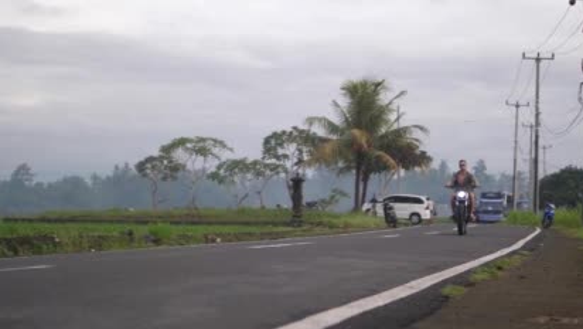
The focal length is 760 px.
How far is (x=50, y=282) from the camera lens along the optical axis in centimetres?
674

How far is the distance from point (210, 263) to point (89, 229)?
13.6 meters

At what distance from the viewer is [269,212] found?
45.5 metres

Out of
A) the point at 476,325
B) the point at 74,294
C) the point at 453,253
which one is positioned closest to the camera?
the point at 476,325

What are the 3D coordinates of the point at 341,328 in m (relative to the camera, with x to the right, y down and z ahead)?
(0.32, 1.04, 4.84)

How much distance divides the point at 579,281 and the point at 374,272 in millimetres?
2312

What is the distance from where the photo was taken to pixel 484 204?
4909 centimetres

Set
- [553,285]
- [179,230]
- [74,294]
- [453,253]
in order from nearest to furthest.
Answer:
[74,294], [553,285], [453,253], [179,230]

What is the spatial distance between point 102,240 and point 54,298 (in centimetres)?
989

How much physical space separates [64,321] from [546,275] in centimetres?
616

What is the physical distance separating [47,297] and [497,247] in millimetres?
10737

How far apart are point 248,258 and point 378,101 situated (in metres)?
33.0

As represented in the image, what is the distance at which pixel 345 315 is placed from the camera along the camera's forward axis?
5.34 metres

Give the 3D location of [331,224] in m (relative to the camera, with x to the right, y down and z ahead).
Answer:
(1.53, 2.27, 28.84)

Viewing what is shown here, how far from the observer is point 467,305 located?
6.11 m

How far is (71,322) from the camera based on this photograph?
479 cm

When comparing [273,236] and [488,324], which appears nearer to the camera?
[488,324]

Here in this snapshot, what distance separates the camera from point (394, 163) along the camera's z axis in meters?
40.7

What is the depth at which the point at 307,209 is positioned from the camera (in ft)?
135

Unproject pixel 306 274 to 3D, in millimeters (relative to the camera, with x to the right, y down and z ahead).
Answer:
(158, 1162, 8094)

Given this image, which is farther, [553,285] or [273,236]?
[273,236]

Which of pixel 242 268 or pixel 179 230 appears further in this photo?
pixel 179 230

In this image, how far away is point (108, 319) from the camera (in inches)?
194
